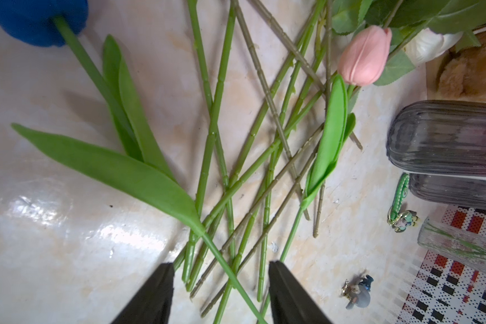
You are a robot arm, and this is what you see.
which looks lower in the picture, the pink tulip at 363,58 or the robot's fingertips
The robot's fingertips are lower in the picture.
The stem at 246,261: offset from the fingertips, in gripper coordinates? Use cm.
You'd move 2.5 cm to the right, 7.4 cm down and 6.3 cm forward.
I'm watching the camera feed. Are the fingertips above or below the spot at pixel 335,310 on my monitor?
The fingertips appear above the spot at pixel 335,310 in the 2D image.
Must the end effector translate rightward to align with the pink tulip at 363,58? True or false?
True
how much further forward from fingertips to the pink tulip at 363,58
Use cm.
The pink tulip at 363,58 is 10.8 cm ahead.
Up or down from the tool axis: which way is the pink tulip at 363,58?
It's up in the gripper's frame.
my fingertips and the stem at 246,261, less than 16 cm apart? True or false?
True
